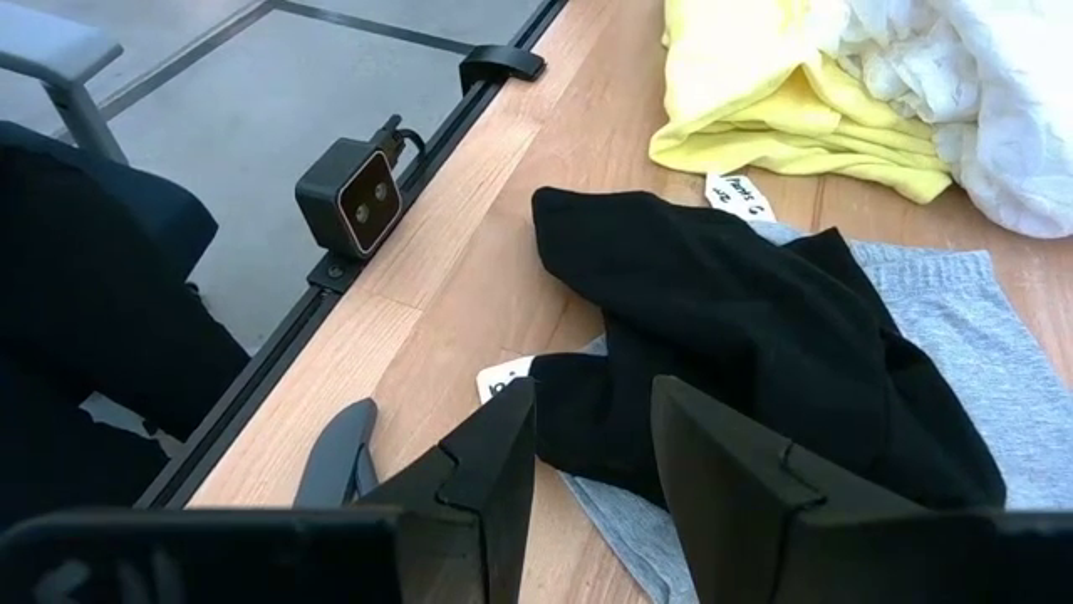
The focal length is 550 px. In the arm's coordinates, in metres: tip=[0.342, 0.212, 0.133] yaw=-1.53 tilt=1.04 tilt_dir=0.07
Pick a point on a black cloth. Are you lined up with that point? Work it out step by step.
Black cloth: at (710, 282)
Where the gripper would land if lowered straight down: (576, 567)
Offset right in the picture: about 0.065 m
Offset up in the picture: about 0.112 m
Picture right, in the arm's axes = (cos(yaw), sin(yaw)) = (cos(-1.53), sin(-1.53)) = (0.041, -0.999)
Picture up, in the arm's axes = (-sin(yaw), cos(yaw)) = (0.999, 0.041)
Move = offset right * picture right + offset up * picture up = 0.065 * (0.041, -0.999) + 0.112 * (0.999, 0.041) = (0.115, -0.060) m
New position = tip + move = (0.342, 0.212) + (0.115, -0.060) = (0.457, 0.152) m
Distance to move = sqrt(0.115^2 + (-0.060)^2) = 0.130 m
Lined up (within 0.02 m)? 0.130 >= 0.02, so no
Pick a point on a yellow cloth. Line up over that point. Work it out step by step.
Yellow cloth: at (768, 109)
Where the gripper would land if lowered straight down: (576, 567)
Offset right in the picture: about 0.124 m
Offset up in the picture: about 0.244 m
Picture right, in the arm's axes = (cos(yaw), sin(yaw)) = (cos(-1.53), sin(-1.53)) = (0.041, -0.999)
Picture up, in the arm's axes = (-sin(yaw), cos(yaw)) = (0.999, 0.041)
Move = offset right * picture right + offset up * picture up = 0.124 * (0.041, -0.999) + 0.244 * (0.999, 0.041) = (0.249, -0.114) m
New position = tip + move = (0.342, 0.212) + (0.249, -0.114) = (0.591, 0.098) m
Distance to move = sqrt(0.249^2 + (-0.114)^2) = 0.274 m
Lined up before the move (within 0.02 m)? 0.274 >= 0.02, so no
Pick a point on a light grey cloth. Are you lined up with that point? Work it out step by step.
Light grey cloth: at (936, 286)
Where the gripper would land if lowered straight down: (576, 567)
Offset right in the picture: about 0.199 m
Offset up in the picture: about 0.138 m
Picture right, in the arm's axes = (cos(yaw), sin(yaw)) = (cos(-1.53), sin(-1.53)) = (0.041, -0.999)
Picture up, in the arm's axes = (-sin(yaw), cos(yaw)) = (0.999, 0.041)
Move = offset right * picture right + offset up * picture up = 0.199 * (0.041, -0.999) + 0.138 * (0.999, 0.041) = (0.146, -0.193) m
New position = tip + move = (0.342, 0.212) + (0.146, -0.193) = (0.488, 0.019) m
Distance to move = sqrt(0.146^2 + (-0.193)^2) = 0.242 m
Lined up (within 0.02 m)? 0.242 >= 0.02, so no
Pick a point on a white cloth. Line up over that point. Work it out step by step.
White cloth: at (963, 59)
Where the gripper would land if lowered straight down: (576, 567)
Offset right in the picture: about 0.215 m
Offset up in the picture: about 0.232 m
Picture right, in the arm's axes = (cos(yaw), sin(yaw)) = (cos(-1.53), sin(-1.53)) = (0.041, -0.999)
Picture up, in the arm's axes = (-sin(yaw), cos(yaw)) = (0.999, 0.041)
Move = offset right * picture right + offset up * picture up = 0.215 * (0.041, -0.999) + 0.232 * (0.999, 0.041) = (0.241, -0.205) m
New position = tip + move = (0.342, 0.212) + (0.241, -0.205) = (0.583, 0.007) m
Distance to move = sqrt(0.241^2 + (-0.205)^2) = 0.316 m
Lined up before the move (within 0.02 m)? 0.316 >= 0.02, so no
